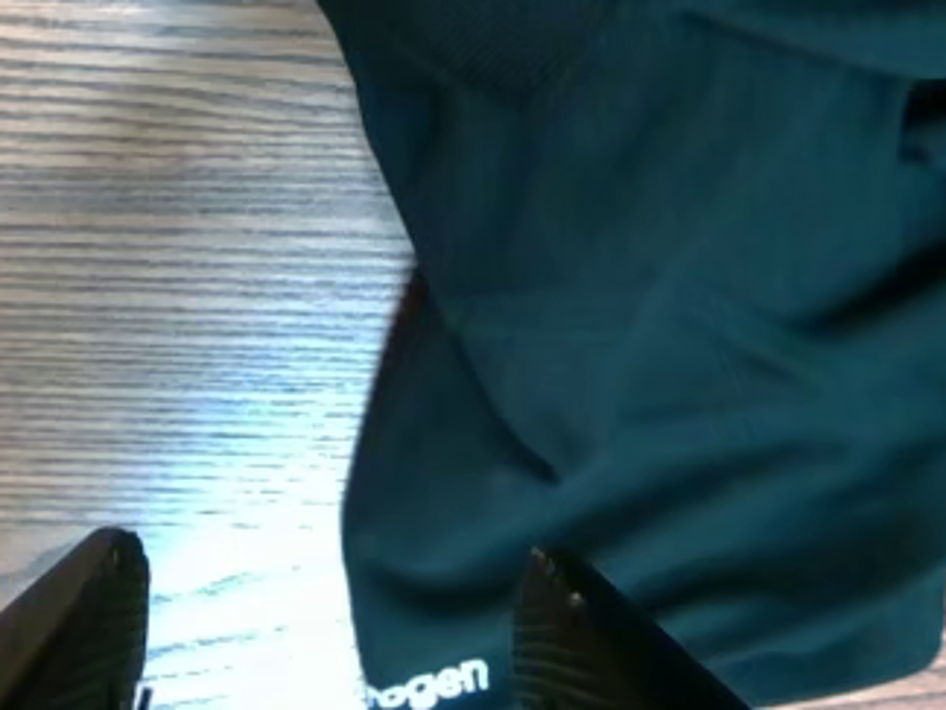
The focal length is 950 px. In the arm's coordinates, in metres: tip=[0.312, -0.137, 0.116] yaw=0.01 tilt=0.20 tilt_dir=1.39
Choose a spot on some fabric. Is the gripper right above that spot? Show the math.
Fabric: at (818, 109)
Going straight down, the gripper lands at: (314, 250)
Gap right in the picture ≈ 0.104 m
Gap up in the picture ≈ 0.034 m
Picture right, in the arm's axes = (cos(yaw), sin(yaw)) = (cos(0.01), sin(0.01)) = (1.000, 0.010)
Picture up, in the arm's axes = (-sin(yaw), cos(yaw)) = (-0.010, 1.000)
Move = gap right × picture right + gap up × picture up = 0.104 × (1.000, 0.010) + 0.034 × (-0.010, 1.000) = (0.104, 0.035) m
New position = tip + move = (0.312, -0.137) + (0.104, 0.035) = (0.416, -0.102) m
Distance to move = √(0.104² + 0.035²) = 0.110 m
Lined up (within 0.02 m)? 0.110 ≥ 0.02, so no
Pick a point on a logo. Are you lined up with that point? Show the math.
Logo: at (462, 679)
Going straight down, the gripper lands at: (314, 250)
Gap right in the picture ≈ 0.037 m
Gap up in the picture ≈ -0.109 m
Picture right, in the arm's axes = (cos(yaw), sin(yaw)) = (cos(0.01), sin(0.01)) = (1.000, 0.010)
Picture up, in the arm's axes = (-sin(yaw), cos(yaw)) = (-0.010, 1.000)
Move = gap right × picture right + gap up × picture up = 0.037 × (1.000, 0.010) + (-0.109) × (-0.010, 1.000) = (0.038, -0.109) m
New position = tip + move = (0.312, -0.137) + (0.038, -0.109) = (0.350, -0.246) m
Distance to move = √(0.038² + (-0.109)²) = 0.115 m
Lined up (within 0.02 m)? 0.115 ≥ 0.02, so no
